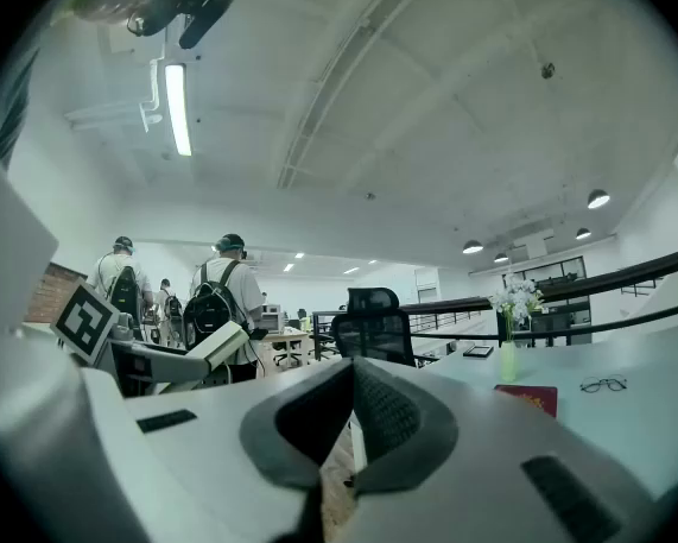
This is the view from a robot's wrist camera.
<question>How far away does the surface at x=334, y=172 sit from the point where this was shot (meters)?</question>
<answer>roughly 3.001 meters</answer>
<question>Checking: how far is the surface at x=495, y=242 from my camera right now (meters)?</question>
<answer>roughly 4.103 meters</answer>
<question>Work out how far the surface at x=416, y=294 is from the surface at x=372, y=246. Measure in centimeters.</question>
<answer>roughly 221.8 centimeters</answer>
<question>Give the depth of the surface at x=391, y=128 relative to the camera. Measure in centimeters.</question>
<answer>roughly 212.2 centimeters</answer>
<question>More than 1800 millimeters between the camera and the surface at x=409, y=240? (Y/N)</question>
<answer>Y</answer>
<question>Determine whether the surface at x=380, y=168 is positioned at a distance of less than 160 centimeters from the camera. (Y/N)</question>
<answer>N</answer>
